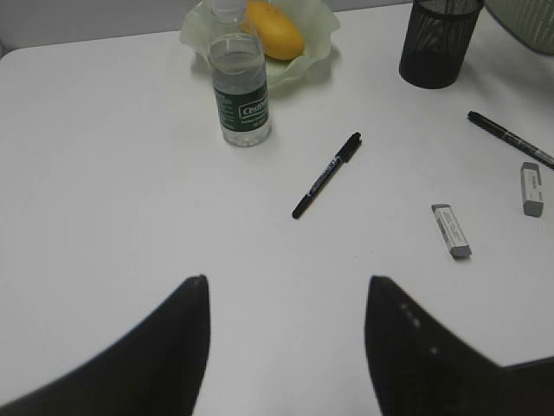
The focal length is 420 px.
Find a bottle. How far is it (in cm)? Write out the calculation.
Pixel: (235, 49)
Edge pixels: (211, 74), (264, 70)
Size in the image = √((264 − 211)² + (74 − 70)²) = 53 px
Actual size ≈ 5.6 cm
Distance from the camera = focal length × actual size ÷ size in the image = 420 × 5.6 ÷ 53 = 44.4 cm
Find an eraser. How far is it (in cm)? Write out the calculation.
Pixel: (454, 238)
Edge pixels: (438, 205), (463, 256)
Size in the image = √((463 − 438)² + (256 − 205)²) = 57 px
Actual size ≈ 5.7 cm
Distance from the camera = focal length × actual size ÷ size in the image = 420 × 5.7 ÷ 57 = 42.0 cm
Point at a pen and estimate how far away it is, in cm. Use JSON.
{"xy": [352, 143], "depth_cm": 49.2}
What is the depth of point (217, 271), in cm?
39.9
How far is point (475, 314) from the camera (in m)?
0.366
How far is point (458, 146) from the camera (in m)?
0.496
